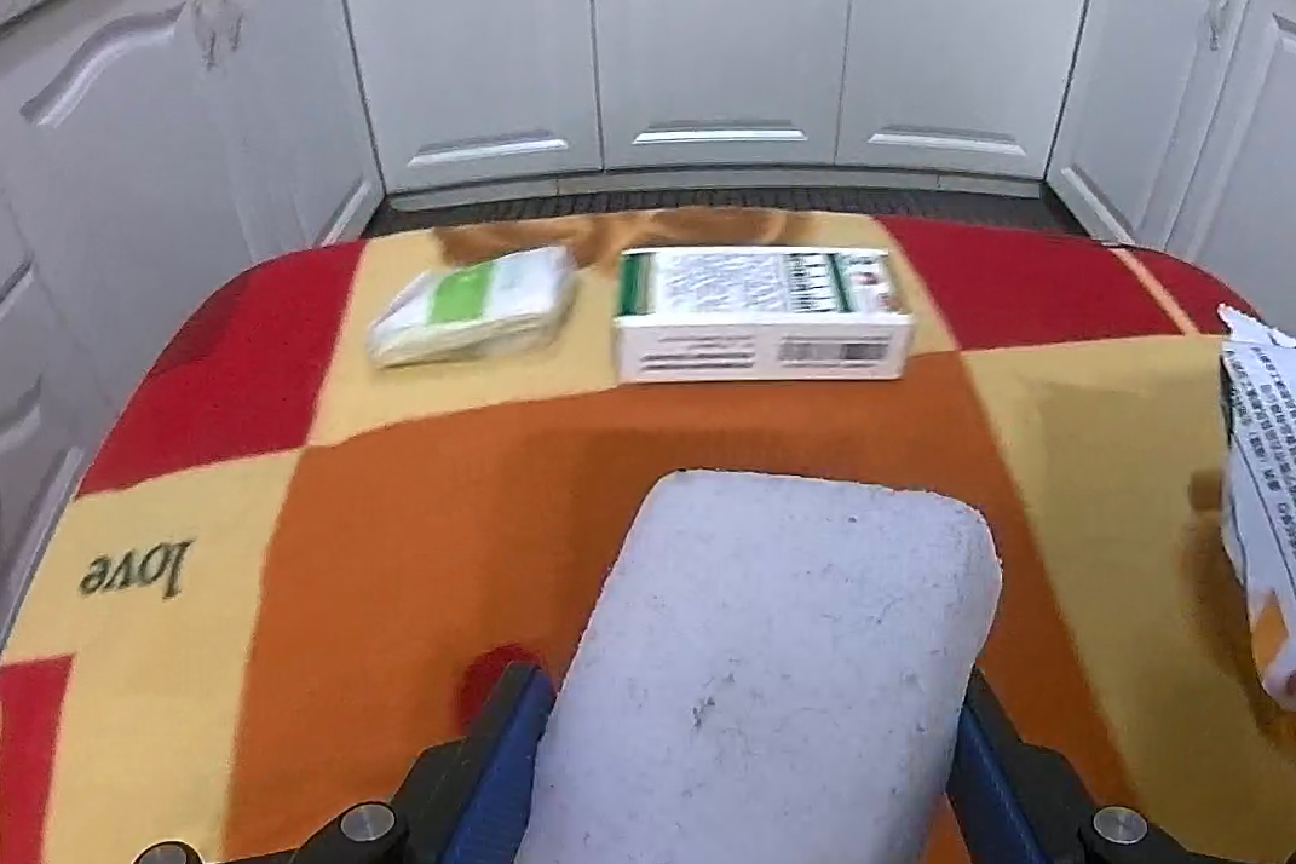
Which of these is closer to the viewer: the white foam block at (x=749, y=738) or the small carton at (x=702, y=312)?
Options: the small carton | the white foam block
the white foam block

